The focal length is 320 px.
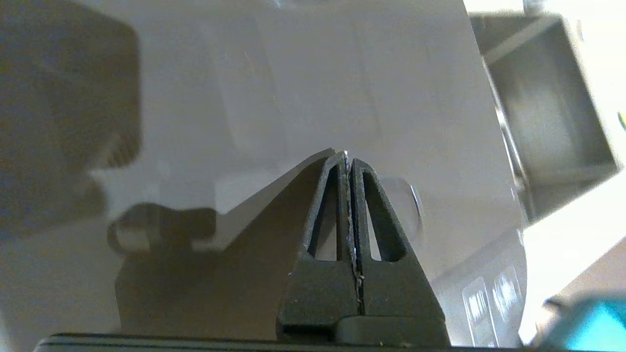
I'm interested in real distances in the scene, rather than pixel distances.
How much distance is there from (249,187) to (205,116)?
0.116ft

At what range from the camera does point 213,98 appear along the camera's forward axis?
13.8 centimetres

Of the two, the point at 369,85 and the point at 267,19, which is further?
the point at 369,85

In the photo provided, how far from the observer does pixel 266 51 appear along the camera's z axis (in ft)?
0.491

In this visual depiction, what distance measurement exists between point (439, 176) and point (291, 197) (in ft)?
0.313

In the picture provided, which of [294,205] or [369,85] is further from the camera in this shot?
[369,85]

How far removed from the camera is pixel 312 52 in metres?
0.160

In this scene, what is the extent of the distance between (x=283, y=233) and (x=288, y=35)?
9.5cm

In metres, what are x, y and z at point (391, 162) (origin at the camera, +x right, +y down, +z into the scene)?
(0.043, -0.011, 0.178)

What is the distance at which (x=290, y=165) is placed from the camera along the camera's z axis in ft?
0.498

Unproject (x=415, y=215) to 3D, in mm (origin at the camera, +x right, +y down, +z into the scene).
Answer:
(57, 19, 179)

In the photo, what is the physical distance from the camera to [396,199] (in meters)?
0.175

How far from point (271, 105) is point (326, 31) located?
0.170 ft

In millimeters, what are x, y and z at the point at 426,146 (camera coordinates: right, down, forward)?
(67, -21, 189)

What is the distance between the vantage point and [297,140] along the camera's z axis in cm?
15.5

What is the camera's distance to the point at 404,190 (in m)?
0.178

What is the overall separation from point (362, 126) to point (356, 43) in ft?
0.148

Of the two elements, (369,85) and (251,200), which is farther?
(369,85)

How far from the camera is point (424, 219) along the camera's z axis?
18.1cm

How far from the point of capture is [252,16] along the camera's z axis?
147 millimetres
